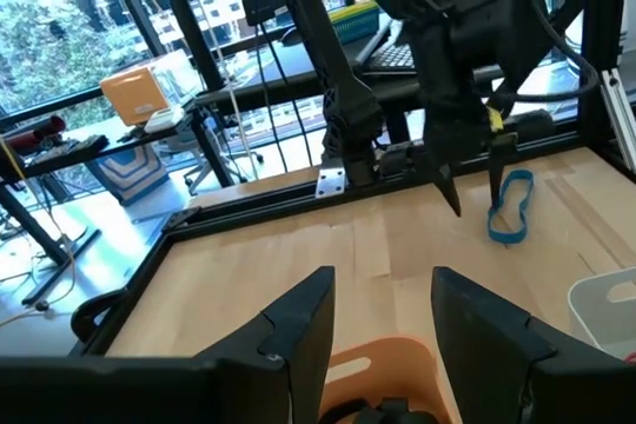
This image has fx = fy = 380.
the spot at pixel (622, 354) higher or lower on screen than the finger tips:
lower
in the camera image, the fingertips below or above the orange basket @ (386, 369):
above
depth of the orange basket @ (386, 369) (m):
0.302
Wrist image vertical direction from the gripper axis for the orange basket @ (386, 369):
down
